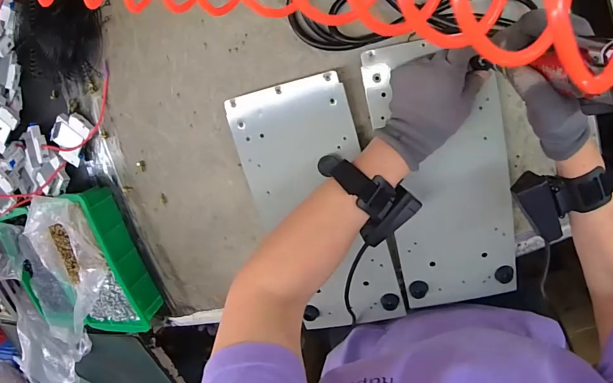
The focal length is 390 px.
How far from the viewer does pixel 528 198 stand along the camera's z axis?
0.993 ft

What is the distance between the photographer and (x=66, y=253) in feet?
1.865

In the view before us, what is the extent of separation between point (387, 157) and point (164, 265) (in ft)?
1.403

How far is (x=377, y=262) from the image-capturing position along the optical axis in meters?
0.493

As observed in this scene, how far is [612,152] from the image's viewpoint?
0.646 meters

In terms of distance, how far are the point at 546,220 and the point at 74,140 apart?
2.081 ft

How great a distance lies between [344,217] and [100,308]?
0.510m

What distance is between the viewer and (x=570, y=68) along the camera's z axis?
11.4 cm

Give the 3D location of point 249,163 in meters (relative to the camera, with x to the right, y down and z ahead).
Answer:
(-0.071, -0.033, 0.481)

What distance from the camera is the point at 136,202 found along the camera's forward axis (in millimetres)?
583

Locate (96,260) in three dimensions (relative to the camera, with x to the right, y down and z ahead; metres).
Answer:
(-0.330, 0.119, 0.540)

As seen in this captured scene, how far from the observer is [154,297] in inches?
24.17

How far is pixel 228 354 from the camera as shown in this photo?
0.280 metres

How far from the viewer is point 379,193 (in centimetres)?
35.7

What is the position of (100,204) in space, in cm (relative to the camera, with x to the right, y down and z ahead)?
(-31.5, 3.2, 53.7)
